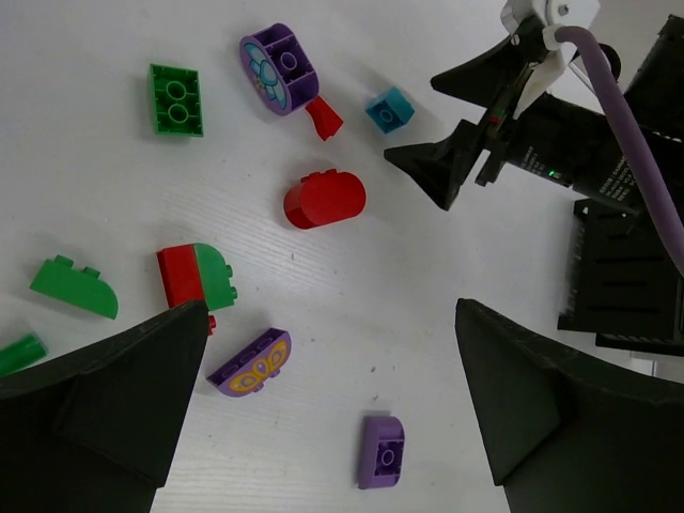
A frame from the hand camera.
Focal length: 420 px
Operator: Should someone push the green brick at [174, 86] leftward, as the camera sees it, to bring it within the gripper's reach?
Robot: No.
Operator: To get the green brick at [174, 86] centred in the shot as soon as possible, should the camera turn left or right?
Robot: Left.
